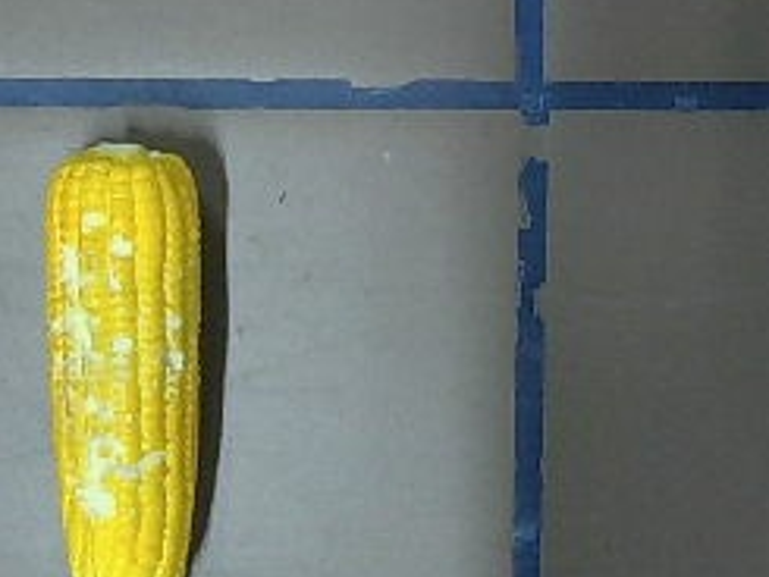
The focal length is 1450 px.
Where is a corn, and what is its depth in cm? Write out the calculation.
Location: (120, 202)
Edges: (50, 415), (195, 411)
Apparent size = √((195 − 50)² + (415 − 411)²) = 145 px
Physical size ≈ 4.7 cm
Distance from the camera = focal length × physical size / apparent size = 1450 × 4.7 / 145 = 47.0 cm
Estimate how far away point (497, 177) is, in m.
0.498
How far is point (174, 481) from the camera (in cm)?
48.5
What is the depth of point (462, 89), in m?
0.495
